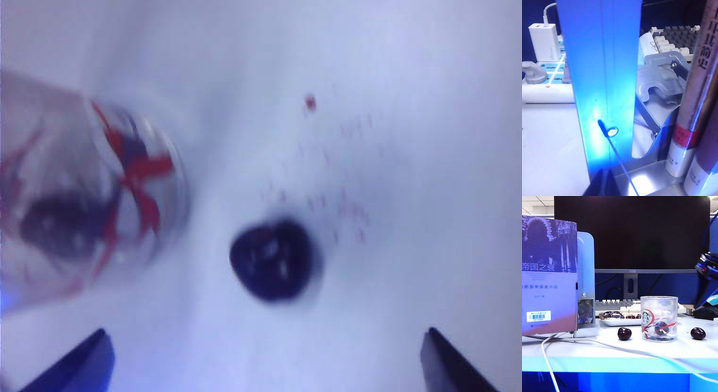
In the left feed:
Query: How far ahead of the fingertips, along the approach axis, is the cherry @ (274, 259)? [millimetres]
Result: 44 mm.
